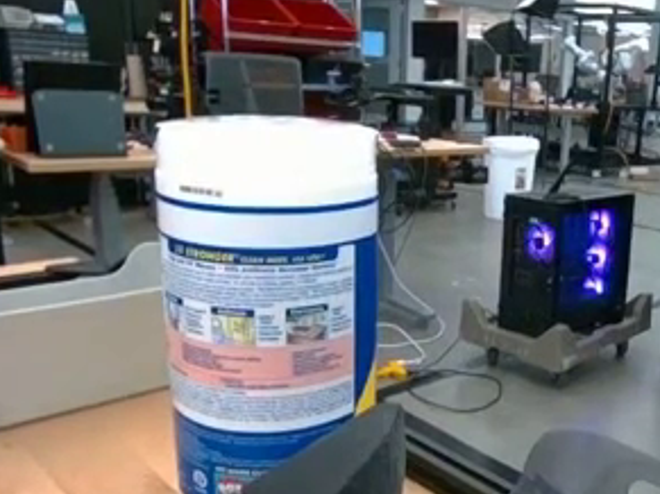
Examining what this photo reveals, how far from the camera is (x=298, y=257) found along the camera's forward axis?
0.357m

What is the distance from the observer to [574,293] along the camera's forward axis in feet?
7.825

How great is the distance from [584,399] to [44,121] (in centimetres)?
204.7

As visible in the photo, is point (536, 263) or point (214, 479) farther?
point (536, 263)

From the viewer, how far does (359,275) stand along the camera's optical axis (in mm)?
379

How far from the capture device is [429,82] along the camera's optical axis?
16.231 feet

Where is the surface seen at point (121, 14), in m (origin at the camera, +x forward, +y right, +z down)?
(5.042, -1.239, -1.421)

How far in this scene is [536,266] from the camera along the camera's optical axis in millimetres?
2369

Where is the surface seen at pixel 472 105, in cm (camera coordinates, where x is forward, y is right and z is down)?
(500.4, 96.9, -95.8)

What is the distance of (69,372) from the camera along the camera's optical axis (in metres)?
0.554

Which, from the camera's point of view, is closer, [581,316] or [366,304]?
[366,304]

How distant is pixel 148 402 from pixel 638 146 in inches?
181.25

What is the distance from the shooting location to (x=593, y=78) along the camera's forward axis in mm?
4755

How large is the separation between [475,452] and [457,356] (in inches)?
96.39

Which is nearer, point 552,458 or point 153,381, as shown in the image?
point 552,458

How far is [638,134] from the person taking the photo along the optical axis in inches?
180.75

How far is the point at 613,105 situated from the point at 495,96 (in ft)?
2.542
